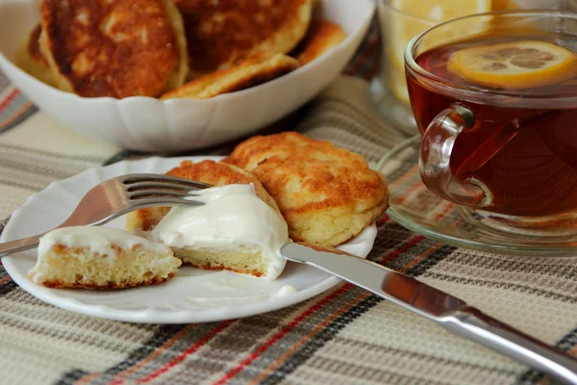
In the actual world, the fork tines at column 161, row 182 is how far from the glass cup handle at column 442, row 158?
~0.138 m.
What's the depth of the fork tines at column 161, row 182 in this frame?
~0.551 m.
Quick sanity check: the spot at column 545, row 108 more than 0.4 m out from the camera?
Yes.
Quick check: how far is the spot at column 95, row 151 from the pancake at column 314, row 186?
~0.215 m.
